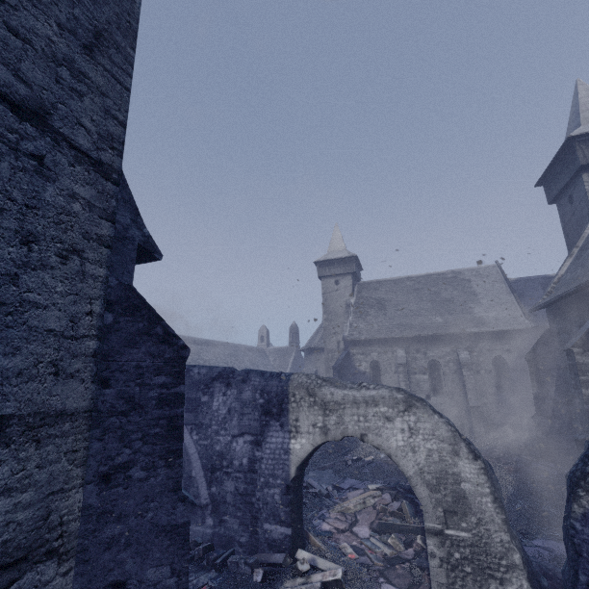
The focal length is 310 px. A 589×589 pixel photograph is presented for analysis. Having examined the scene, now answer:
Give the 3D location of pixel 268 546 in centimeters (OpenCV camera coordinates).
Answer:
(-60, 580, 717)

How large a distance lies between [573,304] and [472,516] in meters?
11.0

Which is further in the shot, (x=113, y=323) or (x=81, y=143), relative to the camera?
(x=113, y=323)

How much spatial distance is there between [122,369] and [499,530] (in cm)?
729

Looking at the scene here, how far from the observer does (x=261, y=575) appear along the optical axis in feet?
20.4

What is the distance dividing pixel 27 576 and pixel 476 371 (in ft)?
82.3

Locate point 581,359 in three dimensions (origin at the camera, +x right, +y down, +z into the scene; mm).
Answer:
(9575, 2169, 10115)

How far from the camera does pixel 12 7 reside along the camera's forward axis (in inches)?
100

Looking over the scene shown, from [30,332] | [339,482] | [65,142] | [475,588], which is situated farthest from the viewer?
[339,482]

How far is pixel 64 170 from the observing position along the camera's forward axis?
281 cm

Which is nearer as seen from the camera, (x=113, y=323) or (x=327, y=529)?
(x=113, y=323)

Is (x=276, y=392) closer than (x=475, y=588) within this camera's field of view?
No

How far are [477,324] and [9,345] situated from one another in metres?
25.9

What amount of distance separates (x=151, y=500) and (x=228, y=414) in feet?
9.86

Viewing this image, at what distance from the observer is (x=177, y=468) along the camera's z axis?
577cm

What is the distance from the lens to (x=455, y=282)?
2677cm

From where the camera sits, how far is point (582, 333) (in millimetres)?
10296

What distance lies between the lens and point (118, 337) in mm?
5741

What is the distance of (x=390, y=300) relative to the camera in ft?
90.5

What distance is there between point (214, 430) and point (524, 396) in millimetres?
21872

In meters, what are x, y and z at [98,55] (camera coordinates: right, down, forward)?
(-2.08, -2.54, 3.28)

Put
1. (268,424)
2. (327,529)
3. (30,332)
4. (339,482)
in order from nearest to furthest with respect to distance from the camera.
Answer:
1. (30,332)
2. (268,424)
3. (327,529)
4. (339,482)

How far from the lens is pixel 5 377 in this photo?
2.26 meters
